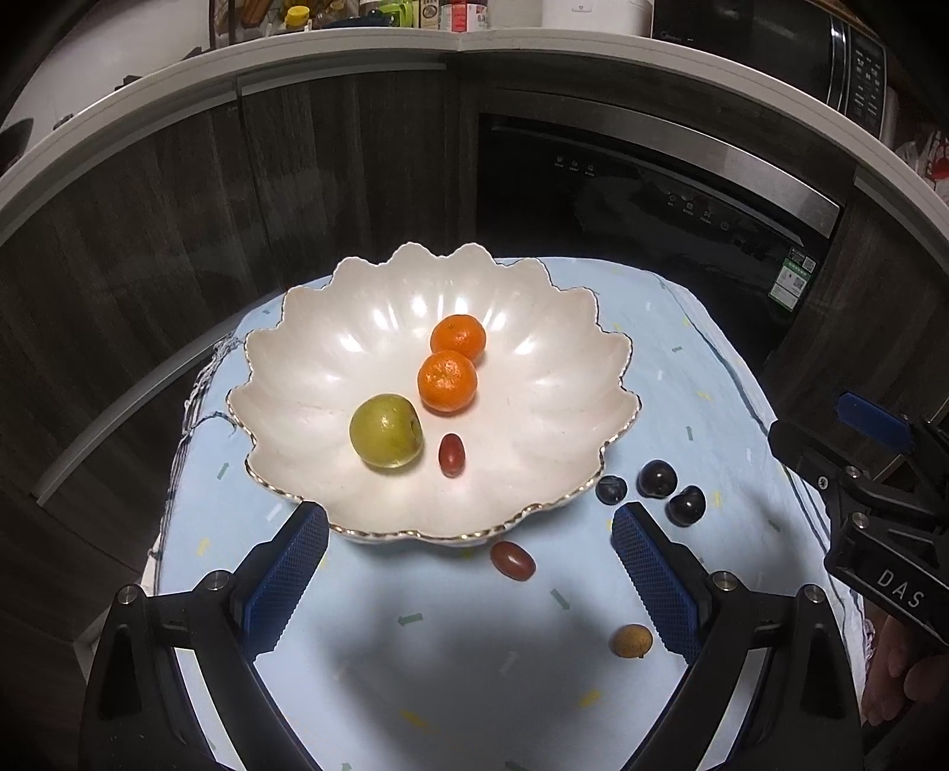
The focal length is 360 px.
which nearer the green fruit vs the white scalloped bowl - The green fruit
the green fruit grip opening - 5 cm
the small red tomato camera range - 24 cm
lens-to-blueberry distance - 23 cm
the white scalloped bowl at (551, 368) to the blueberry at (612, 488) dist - 11 cm
